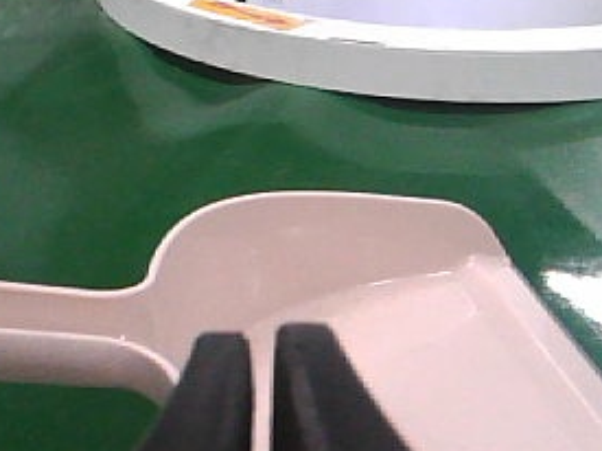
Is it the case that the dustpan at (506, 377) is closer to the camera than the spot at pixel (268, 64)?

Yes

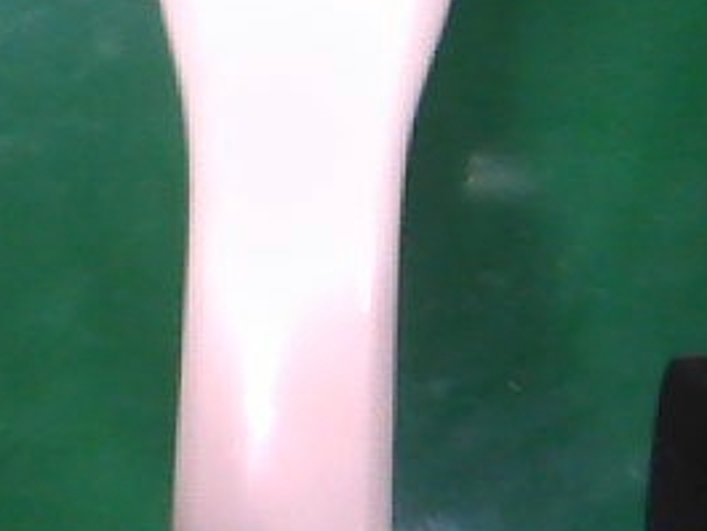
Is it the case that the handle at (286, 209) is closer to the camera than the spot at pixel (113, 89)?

Yes

